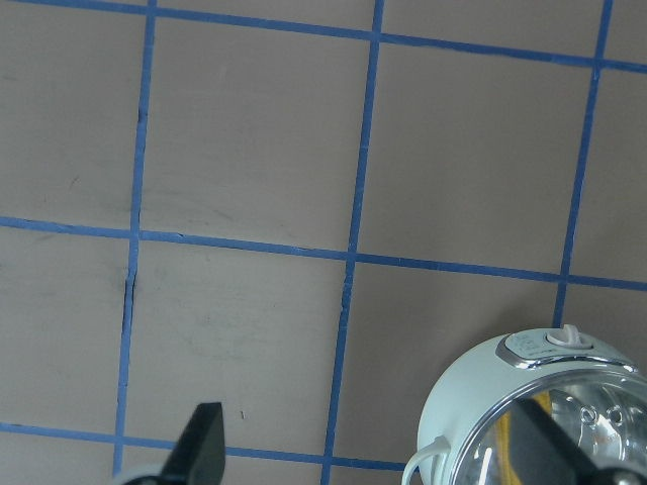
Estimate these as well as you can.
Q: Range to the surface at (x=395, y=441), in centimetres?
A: 54.1 cm
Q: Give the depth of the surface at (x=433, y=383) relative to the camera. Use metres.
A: 0.534 m
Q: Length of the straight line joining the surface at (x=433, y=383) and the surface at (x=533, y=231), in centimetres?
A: 20.5 cm
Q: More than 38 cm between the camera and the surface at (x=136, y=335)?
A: yes
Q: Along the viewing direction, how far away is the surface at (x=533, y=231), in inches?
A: 20.5 in
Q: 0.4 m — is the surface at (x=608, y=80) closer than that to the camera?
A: no
